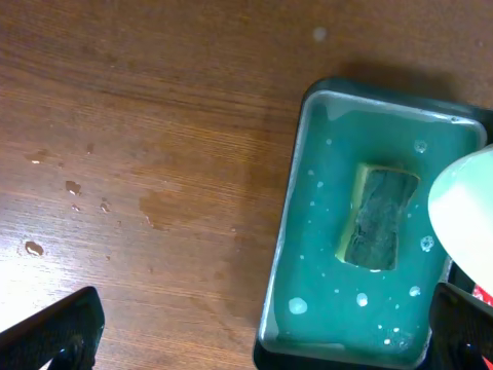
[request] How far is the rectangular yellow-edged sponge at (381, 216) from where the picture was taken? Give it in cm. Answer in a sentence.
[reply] The estimated depth of the rectangular yellow-edged sponge at (381, 216) from the camera is 29.6cm.
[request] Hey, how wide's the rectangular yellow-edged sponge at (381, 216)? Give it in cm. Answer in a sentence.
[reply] The true width of the rectangular yellow-edged sponge at (381, 216) is 4.6cm.
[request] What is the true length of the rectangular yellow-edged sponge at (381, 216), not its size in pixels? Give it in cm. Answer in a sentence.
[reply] The maximum extent of the rectangular yellow-edged sponge at (381, 216) is roughly 9.4cm.
